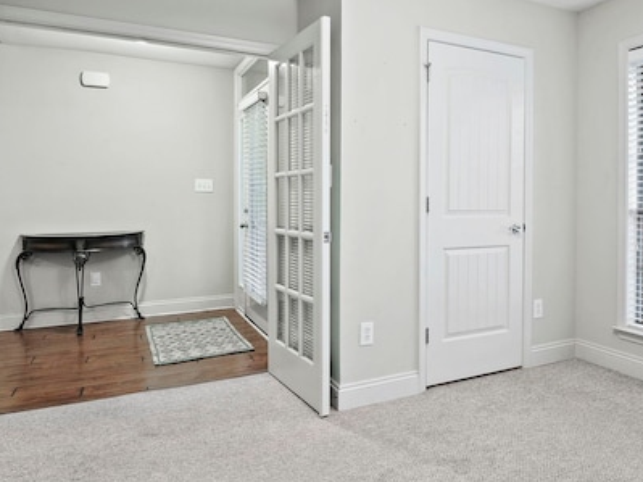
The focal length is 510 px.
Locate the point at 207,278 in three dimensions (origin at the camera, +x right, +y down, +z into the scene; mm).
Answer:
(-1121, 362, 5332)

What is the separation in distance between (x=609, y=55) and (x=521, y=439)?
2.47 m

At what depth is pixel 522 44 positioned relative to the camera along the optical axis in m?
3.15

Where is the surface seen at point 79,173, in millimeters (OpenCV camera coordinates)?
(-2147, -623, 4874)

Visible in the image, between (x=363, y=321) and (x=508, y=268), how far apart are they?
109cm

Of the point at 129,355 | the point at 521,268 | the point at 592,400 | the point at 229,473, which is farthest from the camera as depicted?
the point at 129,355

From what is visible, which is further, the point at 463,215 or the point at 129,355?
the point at 129,355

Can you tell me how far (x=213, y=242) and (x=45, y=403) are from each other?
2.47 m

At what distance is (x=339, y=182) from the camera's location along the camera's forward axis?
2.75 metres

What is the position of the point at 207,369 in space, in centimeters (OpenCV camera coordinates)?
(-74, 85, 354)

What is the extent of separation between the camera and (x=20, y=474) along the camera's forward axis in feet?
7.48

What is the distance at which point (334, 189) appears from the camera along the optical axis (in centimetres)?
278

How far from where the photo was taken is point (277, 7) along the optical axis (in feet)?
10.6

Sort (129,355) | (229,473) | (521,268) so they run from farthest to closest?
(129,355)
(521,268)
(229,473)

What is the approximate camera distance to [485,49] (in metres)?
3.04

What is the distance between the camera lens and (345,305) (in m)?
2.80

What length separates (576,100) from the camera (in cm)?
336

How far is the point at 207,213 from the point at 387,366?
3.00m

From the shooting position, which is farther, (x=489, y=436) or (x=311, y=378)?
(x=311, y=378)

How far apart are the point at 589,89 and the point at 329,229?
212cm

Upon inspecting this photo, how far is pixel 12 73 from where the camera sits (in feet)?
15.2

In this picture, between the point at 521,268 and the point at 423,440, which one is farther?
the point at 521,268

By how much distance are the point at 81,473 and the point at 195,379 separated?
1.12m
